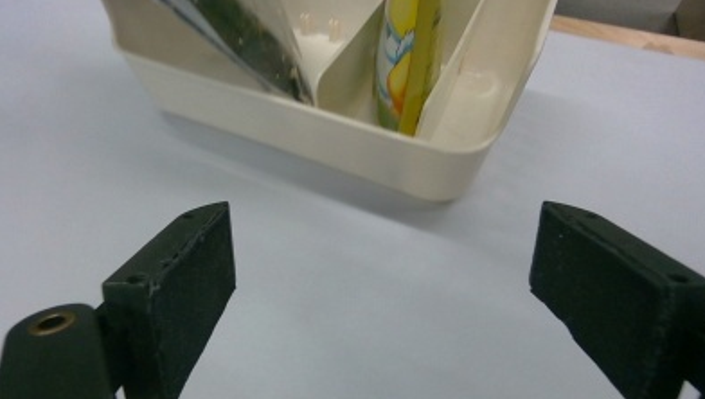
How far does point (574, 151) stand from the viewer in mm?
238

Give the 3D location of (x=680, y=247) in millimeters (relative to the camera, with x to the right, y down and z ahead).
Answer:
(166, 24, 197)

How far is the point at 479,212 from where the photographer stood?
210mm

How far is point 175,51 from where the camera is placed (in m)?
0.27

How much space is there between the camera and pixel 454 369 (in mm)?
161

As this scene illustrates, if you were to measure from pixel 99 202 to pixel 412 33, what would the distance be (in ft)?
0.61

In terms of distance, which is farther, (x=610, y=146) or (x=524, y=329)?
(x=610, y=146)

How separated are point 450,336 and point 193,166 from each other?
16.8cm

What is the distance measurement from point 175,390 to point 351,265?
0.12m

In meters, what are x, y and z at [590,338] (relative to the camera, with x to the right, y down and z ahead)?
(0.047, 0.028, 0.078)

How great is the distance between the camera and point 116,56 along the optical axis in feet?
0.98

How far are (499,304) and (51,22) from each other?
41.0 centimetres

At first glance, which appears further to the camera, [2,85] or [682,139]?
[2,85]

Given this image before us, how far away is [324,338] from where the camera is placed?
6.64 inches

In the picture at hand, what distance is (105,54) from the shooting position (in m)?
0.30

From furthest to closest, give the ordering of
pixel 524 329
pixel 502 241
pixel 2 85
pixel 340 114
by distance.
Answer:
pixel 2 85, pixel 340 114, pixel 502 241, pixel 524 329

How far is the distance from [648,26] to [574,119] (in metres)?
1.64

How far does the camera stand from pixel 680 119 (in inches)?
10.06

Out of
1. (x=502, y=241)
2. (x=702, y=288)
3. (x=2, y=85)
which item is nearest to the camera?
(x=702, y=288)

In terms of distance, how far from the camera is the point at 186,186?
0.723 ft

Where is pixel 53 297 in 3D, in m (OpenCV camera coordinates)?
(-0.139, 0.045, 0.179)

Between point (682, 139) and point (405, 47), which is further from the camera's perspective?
point (682, 139)

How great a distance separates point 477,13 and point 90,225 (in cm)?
24.1
